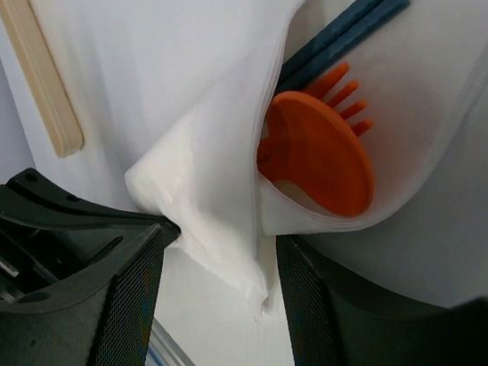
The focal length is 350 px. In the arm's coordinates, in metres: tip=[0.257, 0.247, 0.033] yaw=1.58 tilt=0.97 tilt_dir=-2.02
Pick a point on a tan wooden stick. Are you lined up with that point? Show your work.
Tan wooden stick: at (32, 63)
Going straight down, the gripper lands at: (226, 230)
Gap right in the picture ≈ -0.291 m
Gap up in the picture ≈ 0.034 m
Picture right, in the arm's axes = (cos(yaw), sin(yaw)) = (cos(1.58), sin(1.58)) = (-0.009, 1.000)
Picture up, in the arm's axes = (-sin(yaw), cos(yaw)) = (-1.000, -0.009)
Move = gap right × picture right + gap up × picture up = -0.291 × (-0.009, 1.000) + 0.034 × (-1.000, -0.009) = (-0.031, -0.291) m
Target = tip + move = (0.257, 0.247) + (-0.031, -0.291) = (0.226, -0.044) m
Length of the move = √((-0.031)² + (-0.291)²) = 0.293 m
Lined up (within 0.02 m)? 0.293 ≥ 0.02, so no
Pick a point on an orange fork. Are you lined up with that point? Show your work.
Orange fork: at (328, 81)
Going straight down, the gripper lands at: (226, 230)
Gap right in the picture ≈ 0.033 m
Gap up in the picture ≈ 0.067 m
Picture right, in the arm's axes = (cos(yaw), sin(yaw)) = (cos(1.58), sin(1.58)) = (-0.009, 1.000)
Picture up, in the arm's axes = (-sin(yaw), cos(yaw)) = (-1.000, -0.009)
Move = gap right × picture right + gap up × picture up = 0.033 × (-0.009, 1.000) + 0.067 × (-1.000, -0.009) = (-0.067, 0.032) m
Target = tip + move = (0.257, 0.247) + (-0.067, 0.032) = (0.190, 0.279) m
Length of the move = √((-0.067)² + 0.032²) = 0.074 m
Lined up (within 0.02 m)? 0.074 ≥ 0.02, so no
